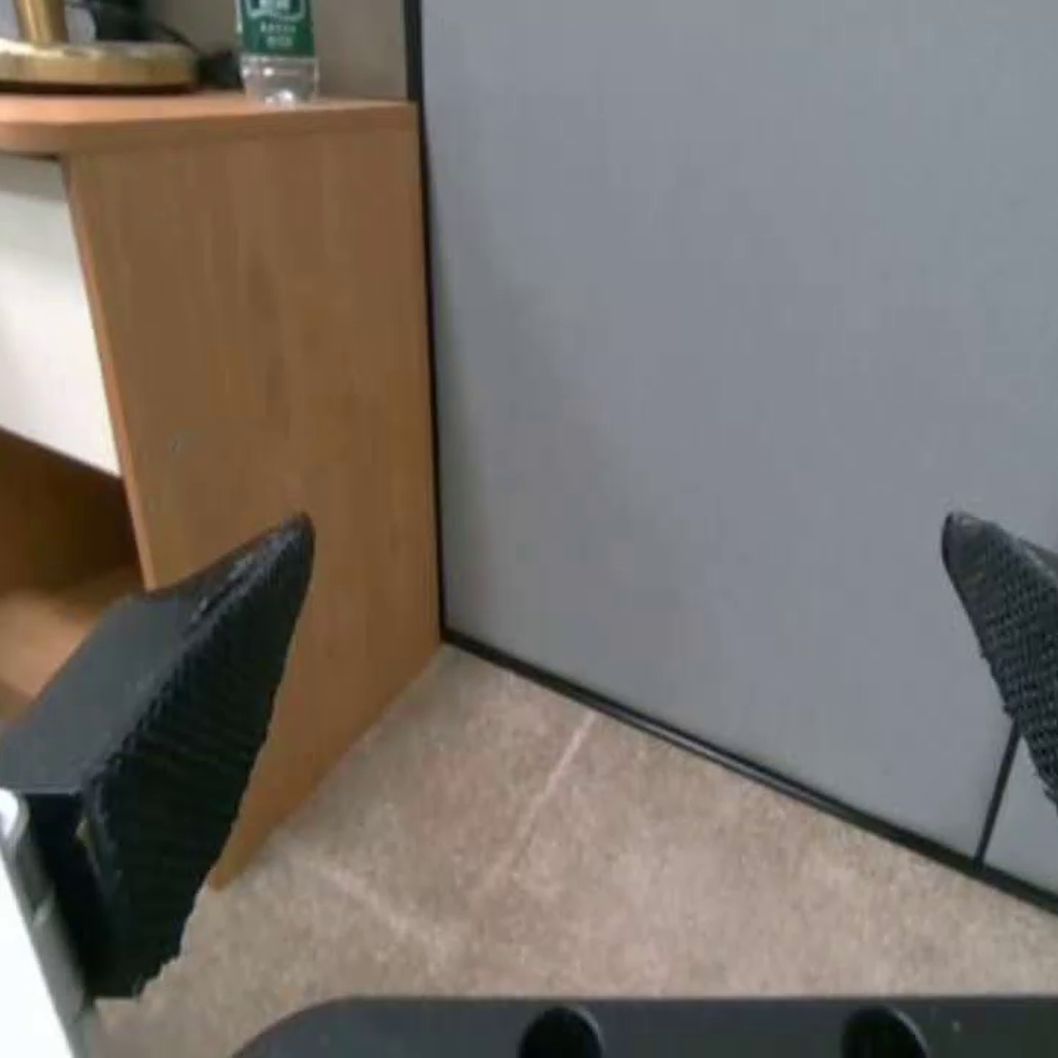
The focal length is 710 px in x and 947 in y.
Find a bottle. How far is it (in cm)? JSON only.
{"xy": [276, 46], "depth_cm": 54.5}
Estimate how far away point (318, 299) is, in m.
0.57
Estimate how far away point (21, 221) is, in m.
0.43
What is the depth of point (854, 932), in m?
0.58
